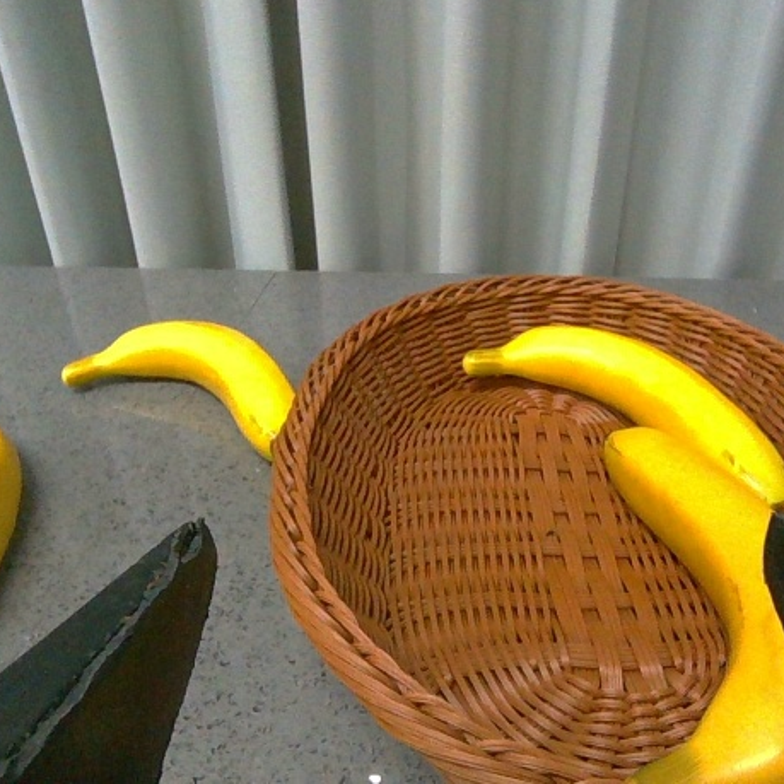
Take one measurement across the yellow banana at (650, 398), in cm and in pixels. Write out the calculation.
Actual span ≈ 16.1 cm
Edge pixels: (513, 339), (779, 455)
Span in pixels = √((779 − 513)² + (455 − 339)²) = 290 px
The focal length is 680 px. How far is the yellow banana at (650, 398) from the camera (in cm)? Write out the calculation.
Depth = focal length × actual span ÷ span in pixels = 680 × 16.1 ÷ 290 = 37.8 cm
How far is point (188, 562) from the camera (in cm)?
9.3
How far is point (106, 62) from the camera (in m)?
0.555
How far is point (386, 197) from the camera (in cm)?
63.4
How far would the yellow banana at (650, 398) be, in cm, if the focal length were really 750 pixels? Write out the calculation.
Depth = focal length × actual span ÷ span in pixels = 750 × 16.1 ÷ 290 = 41.6 cm
